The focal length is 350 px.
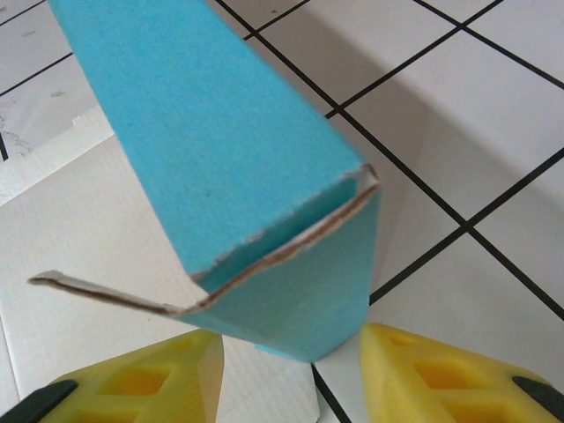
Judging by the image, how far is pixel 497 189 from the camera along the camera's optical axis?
17.3cm

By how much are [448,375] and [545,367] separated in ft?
0.336

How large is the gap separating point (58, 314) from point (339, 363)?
15.2cm

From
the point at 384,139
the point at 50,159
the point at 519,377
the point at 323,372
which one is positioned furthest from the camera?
the point at 50,159

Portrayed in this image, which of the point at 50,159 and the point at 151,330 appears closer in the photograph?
the point at 151,330

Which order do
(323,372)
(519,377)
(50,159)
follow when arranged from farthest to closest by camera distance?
(50,159)
(323,372)
(519,377)

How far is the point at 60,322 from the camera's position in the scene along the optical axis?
0.609 ft

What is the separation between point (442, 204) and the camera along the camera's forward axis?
0.175m

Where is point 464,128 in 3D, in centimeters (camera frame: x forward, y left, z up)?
(19.1, -10.1, 4.8)

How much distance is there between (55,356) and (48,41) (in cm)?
27.2

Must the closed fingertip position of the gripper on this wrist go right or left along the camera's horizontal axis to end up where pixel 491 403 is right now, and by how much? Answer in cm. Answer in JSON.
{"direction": "right", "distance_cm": 3.2}

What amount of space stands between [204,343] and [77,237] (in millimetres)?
166

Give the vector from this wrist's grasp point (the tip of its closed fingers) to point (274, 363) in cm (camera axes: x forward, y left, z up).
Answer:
(6.4, 0.5, -3.3)

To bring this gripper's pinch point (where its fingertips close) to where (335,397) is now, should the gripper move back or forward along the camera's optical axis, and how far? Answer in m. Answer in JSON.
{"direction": "forward", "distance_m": 0.054}

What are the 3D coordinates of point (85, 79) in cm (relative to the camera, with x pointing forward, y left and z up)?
(27.1, 15.4, 10.6)

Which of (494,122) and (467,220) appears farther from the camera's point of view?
(494,122)

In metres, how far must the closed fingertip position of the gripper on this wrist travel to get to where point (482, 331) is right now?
0.101

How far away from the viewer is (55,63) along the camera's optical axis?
29.0 cm

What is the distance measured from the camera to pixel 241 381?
0.157 meters

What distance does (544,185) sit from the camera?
17.0cm

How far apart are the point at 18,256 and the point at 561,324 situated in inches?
11.21

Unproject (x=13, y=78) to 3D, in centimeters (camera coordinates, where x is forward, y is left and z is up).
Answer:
(28.9, 22.4, 11.4)

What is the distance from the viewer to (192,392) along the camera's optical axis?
68 mm

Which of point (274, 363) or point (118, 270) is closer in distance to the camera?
point (274, 363)

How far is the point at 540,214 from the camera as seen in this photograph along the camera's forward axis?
164 millimetres

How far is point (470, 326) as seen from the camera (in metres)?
0.150

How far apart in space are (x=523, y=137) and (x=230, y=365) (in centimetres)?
18.9
